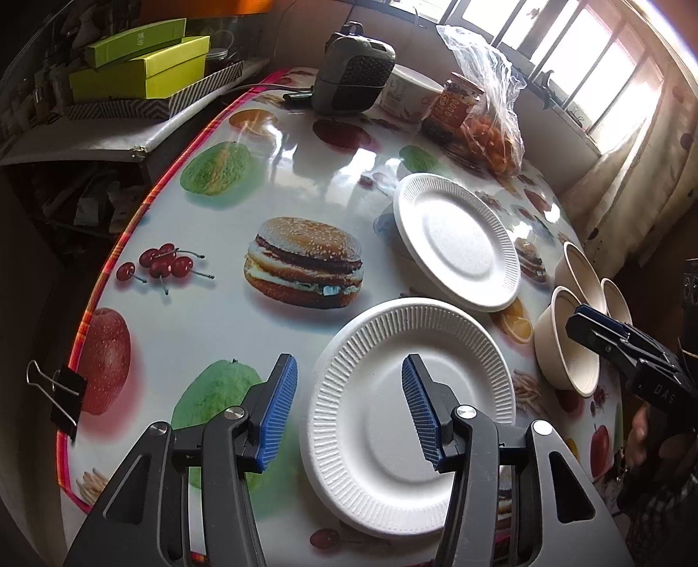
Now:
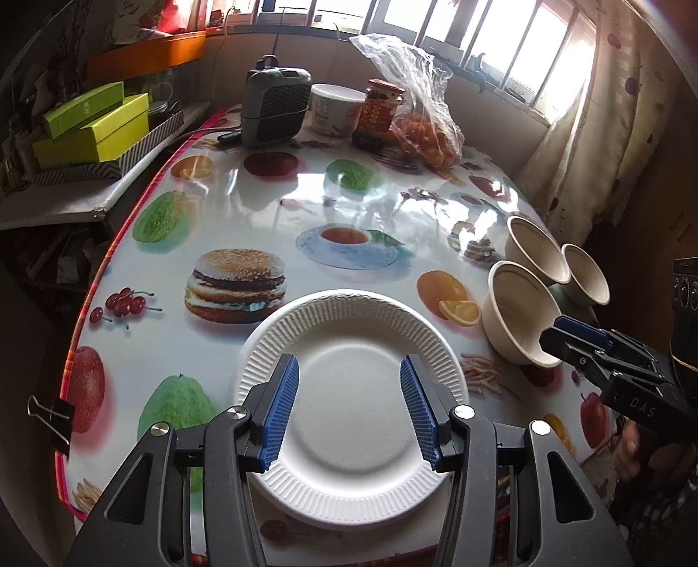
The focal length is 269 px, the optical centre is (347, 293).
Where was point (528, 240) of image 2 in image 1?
[576, 267]
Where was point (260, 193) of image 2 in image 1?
[331, 163]
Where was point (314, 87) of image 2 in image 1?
[395, 66]
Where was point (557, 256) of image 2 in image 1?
[597, 289]
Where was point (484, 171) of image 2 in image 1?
[537, 187]
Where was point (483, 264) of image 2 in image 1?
[535, 283]
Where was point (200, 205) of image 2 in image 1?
[264, 162]
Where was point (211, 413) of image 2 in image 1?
hidden
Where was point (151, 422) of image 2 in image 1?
[190, 414]
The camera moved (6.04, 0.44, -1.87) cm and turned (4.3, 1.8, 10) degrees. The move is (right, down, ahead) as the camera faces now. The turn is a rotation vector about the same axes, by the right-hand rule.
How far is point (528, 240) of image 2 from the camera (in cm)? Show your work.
In image 1: (576, 267)
Lens distortion: too large to triangulate
Estimated depth: about 35.4 cm
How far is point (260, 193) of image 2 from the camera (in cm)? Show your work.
In image 1: (331, 163)
Lens distortion: too large to triangulate
Estimated depth: about 30.7 cm
